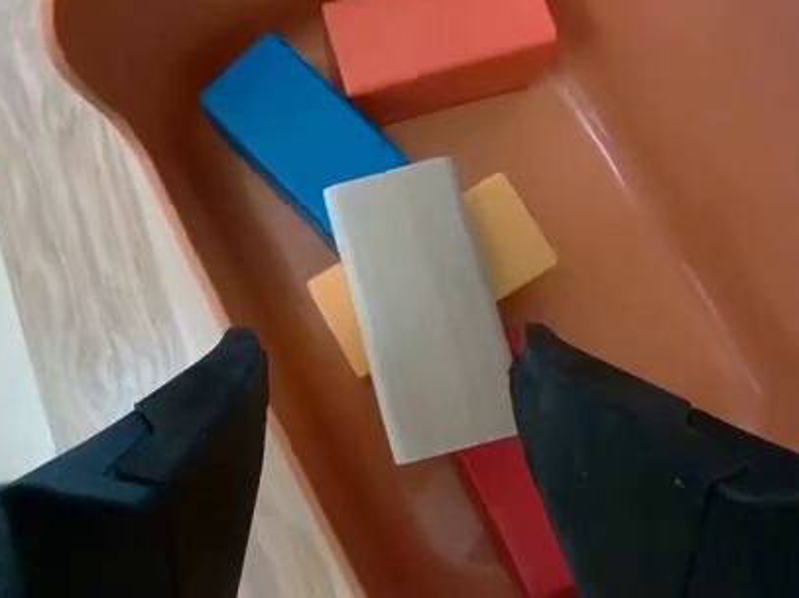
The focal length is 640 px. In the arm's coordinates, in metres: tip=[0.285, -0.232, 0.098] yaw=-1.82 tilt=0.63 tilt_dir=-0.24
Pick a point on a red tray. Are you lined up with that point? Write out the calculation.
Red tray: pixel (796, 146)
Where the gripper would land if lowered vertically: (379, 374)
Gap right in the image ~ 0.095 m
Gap up in the image ~ 0.049 m
Image right, in the arm's axes = (cos(yaw), sin(yaw)) = (cos(-1.82), sin(-1.82)) = (-0.247, -0.969)
Image up, in the arm's axes = (-sin(yaw), cos(yaw)) = (0.969, -0.247)
Move = gap right * image right + gap up * image up = 0.095 * (-0.247, -0.969) + 0.049 * (0.969, -0.247) = (0.024, -0.104) m
Goal = tip + move = (0.285, -0.232) + (0.024, -0.104) = (0.309, -0.336) m
Length of the move = sqrt(0.024**2 + (-0.104)**2) = 0.107 m
Lined up (within 0.02 m)? 0.107 >= 0.02, so no
